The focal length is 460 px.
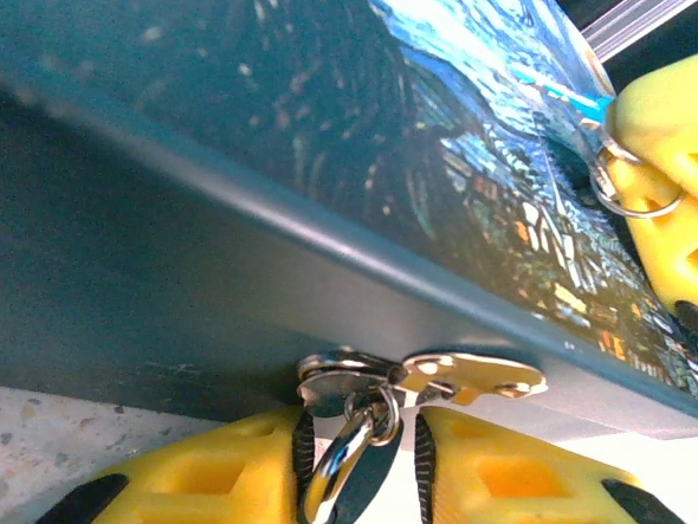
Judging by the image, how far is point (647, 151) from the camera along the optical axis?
73mm

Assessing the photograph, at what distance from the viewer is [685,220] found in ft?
0.249

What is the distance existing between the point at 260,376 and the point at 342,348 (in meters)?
0.019

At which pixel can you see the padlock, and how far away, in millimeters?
[338, 466], 73 millimeters

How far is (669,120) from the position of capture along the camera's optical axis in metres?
0.070

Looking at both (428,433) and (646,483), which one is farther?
(646,483)

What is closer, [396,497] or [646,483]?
[396,497]

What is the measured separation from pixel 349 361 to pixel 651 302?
0.059 metres

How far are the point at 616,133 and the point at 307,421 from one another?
75 millimetres

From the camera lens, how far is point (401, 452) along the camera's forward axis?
0.129m

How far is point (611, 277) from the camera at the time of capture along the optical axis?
0.074 meters

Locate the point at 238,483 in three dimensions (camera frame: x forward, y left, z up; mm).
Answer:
(62, 15, -30)

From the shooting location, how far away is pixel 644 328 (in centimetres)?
7.6

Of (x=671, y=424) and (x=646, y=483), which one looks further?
(x=646, y=483)

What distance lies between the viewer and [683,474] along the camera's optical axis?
26.1cm

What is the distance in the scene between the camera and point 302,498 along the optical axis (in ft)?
0.248

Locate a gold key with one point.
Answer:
(474,377)

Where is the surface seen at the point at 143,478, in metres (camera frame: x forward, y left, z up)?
(0.063, 0.028, -0.030)

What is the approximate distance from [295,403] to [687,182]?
0.252ft

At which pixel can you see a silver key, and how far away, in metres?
(333, 374), 0.068 metres
